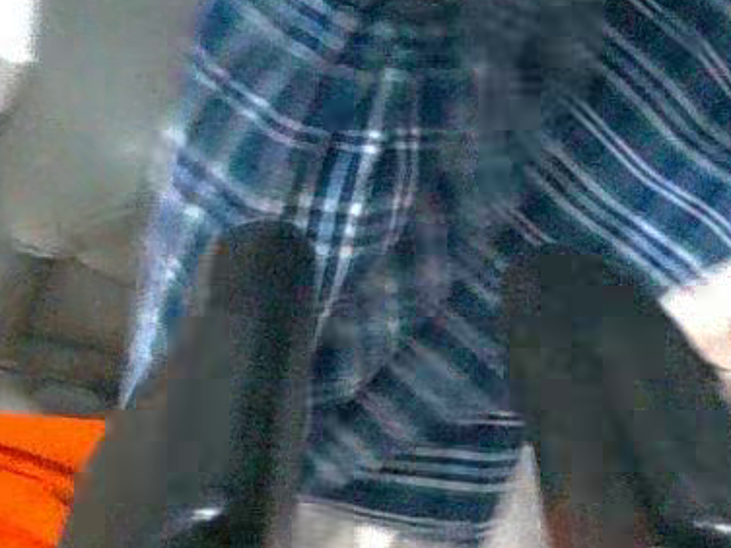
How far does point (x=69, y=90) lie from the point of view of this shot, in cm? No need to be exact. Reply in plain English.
From where the picture was taken, point (x=69, y=90) is about 82 cm away.
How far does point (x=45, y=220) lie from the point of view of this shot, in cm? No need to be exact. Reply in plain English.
From where the picture was taken, point (x=45, y=220) is about 80 cm away.
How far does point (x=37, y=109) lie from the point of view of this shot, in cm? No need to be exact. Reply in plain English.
From where the picture was taken, point (x=37, y=109) is about 84 cm away.
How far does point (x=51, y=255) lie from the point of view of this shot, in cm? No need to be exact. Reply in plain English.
From where the picture was taken, point (x=51, y=255) is about 83 cm away.
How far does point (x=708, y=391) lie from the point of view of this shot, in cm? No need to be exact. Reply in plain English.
From where the picture was taken, point (x=708, y=391) is about 7 cm away.
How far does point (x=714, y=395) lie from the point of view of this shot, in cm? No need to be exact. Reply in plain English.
From where the picture was taken, point (x=714, y=395) is about 7 cm away.
